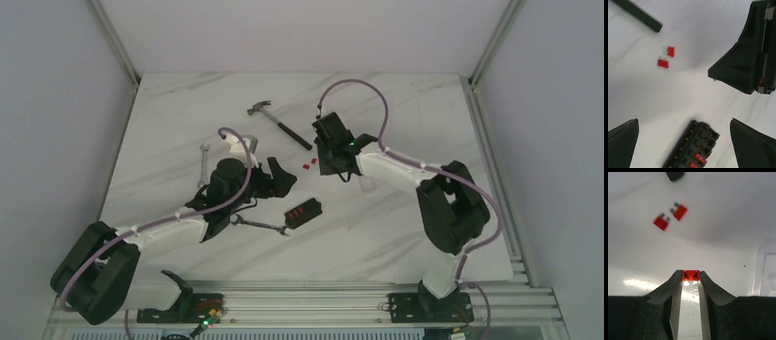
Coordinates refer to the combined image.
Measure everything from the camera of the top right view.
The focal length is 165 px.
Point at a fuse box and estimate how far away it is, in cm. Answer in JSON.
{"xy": [690, 156], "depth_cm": 22.9}
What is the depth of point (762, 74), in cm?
18.8
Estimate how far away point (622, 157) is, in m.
0.12
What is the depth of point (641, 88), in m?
0.25
